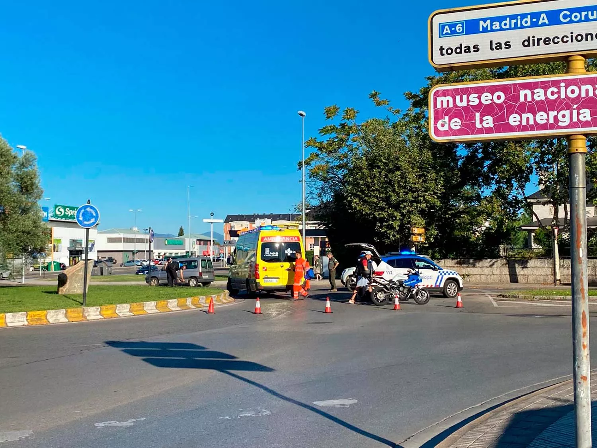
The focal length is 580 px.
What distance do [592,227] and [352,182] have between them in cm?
1666

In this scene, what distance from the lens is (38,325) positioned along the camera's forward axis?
13914mm

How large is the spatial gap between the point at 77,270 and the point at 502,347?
16347 mm

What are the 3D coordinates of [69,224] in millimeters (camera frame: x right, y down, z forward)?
(-28367, 99, 72438)

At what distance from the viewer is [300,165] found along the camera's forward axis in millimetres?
37844

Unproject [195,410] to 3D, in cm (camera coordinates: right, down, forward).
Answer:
(-111, 201, 628)

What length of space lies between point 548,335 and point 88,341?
9.02m

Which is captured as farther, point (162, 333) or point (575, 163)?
point (162, 333)

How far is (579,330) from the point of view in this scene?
12.4 feet

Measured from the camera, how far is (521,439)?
5102mm

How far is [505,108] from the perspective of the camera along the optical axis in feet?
13.6

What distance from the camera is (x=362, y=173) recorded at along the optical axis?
31.7 meters

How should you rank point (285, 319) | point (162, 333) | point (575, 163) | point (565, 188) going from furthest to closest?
point (565, 188), point (285, 319), point (162, 333), point (575, 163)

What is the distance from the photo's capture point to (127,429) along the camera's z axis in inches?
222

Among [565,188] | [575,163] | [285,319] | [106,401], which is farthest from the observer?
[565,188]

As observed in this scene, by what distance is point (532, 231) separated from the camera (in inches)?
1783

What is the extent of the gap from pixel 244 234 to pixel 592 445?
2084 cm

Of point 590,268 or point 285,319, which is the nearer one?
point 285,319

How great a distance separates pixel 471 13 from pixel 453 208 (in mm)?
28587

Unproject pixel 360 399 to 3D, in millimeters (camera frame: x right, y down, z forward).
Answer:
(720, 2043, 6797)

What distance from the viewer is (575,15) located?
417cm

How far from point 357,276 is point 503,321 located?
21.0 feet
